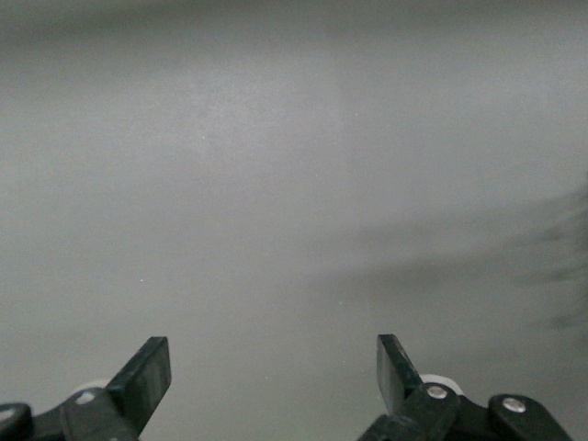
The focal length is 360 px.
> Estimate how far from the lens point (19, 155) is. Roughly is fine.
21 inches
> Depth reading at point (251, 299)? Roughly is fine.
22 inches
> does point (278, 397) sit closer to the lens than point (166, 105) does
No
> Guess how far point (115, 14) is from the lens. Roughly is fine.
20 inches
> 10 inches: is point (307, 245) farther than that from the camera?
Yes
> Not the pixel distance, the real one: how far is point (494, 214) from point (19, 155)? Roughly is fine.
29 inches
> Estimate depth: point (494, 214). Roughly is fine.
21 inches
